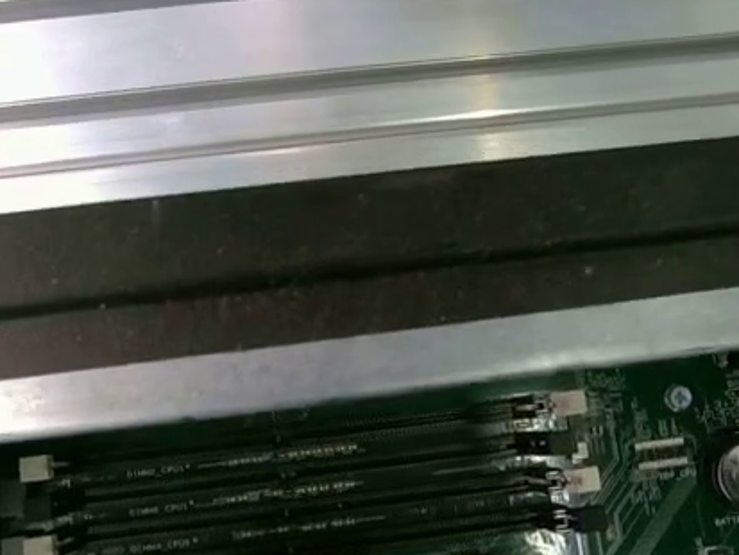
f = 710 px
Query: What distance separates pixel (x=70, y=194) from the camera? Use a full sentence.
Result: The distance between the camera and pixel (x=70, y=194) comes out to 22.9 centimetres.
Query: From the camera's point of view, is pixel (x=727, y=203) more than 4 centimetres away? Write 1 for yes and 0 for no.
Result: 1
Query: How far is pixel (x=727, y=203) away from pixel (x=682, y=17)? Tell me briefly.
Result: distance from pixel (x=727, y=203) to pixel (x=682, y=17) is roughly 23.7 centimetres
Query: Now find how far pixel (x=278, y=251) is from pixel (x=217, y=321). Use a full sentence.
Result: A straight line from pixel (x=217, y=321) to pixel (x=278, y=251) would be 0.8 centimetres long.
Query: Compare the depth of pixel (x=276, y=435) and pixel (x=278, y=251). Which is farther? Use a full sentence.
Result: Measured from the camera, the farther of pixel (x=276, y=435) and pixel (x=278, y=251) is pixel (x=276, y=435).
Query: how far is pixel (x=70, y=194) from pixel (x=657, y=18) in real life
Tell me briefly.
Result: As the crow flies, pixel (x=657, y=18) to pixel (x=70, y=194) is 21.7 centimetres.
Query: depth from camera for pixel (x=682, y=17)
Use a full sentence.
Result: Seen from the camera, pixel (x=682, y=17) lies at a depth of 26.9 centimetres.
